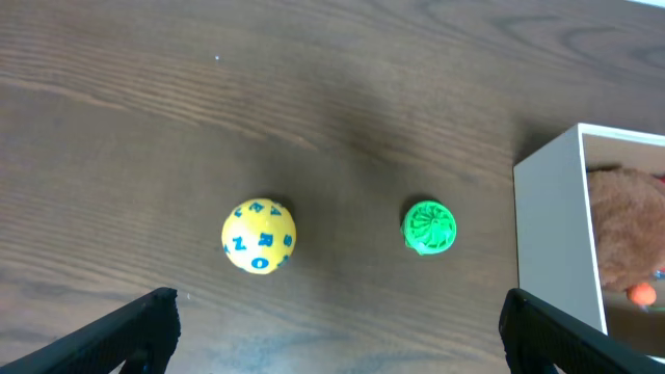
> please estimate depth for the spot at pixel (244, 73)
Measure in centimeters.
Looks like 40.5 cm.
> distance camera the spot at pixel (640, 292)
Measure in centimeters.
Looks like 31.5 cm.
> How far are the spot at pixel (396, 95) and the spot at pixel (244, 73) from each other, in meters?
That's roughly 0.185 m.
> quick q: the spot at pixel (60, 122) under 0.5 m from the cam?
Yes.
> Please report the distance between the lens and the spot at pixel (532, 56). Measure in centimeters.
Its depth is about 45.0 cm.
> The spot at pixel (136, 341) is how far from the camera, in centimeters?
It's roughly 7.8 cm from the lens.
